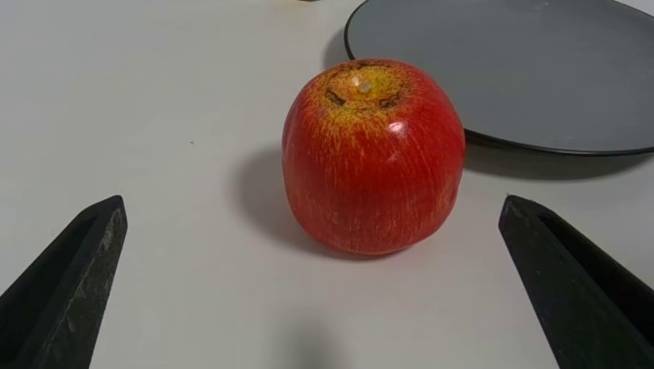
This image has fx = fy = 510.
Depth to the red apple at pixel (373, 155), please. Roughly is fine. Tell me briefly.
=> Estimated at 0.19 m.
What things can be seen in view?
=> A red apple, a grey plate and two dark gripper fingers.
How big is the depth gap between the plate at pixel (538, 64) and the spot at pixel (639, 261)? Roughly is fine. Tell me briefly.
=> Looks like 0.12 m.
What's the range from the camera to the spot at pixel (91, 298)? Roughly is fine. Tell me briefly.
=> 0.09 m from the camera.
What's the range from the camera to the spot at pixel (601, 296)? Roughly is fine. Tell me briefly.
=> About 0.09 m from the camera.
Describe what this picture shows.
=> A red apple with a yellowish top sits on a white surface between two dark gripper fingers, with part of a dark grey plate behind it on the right.
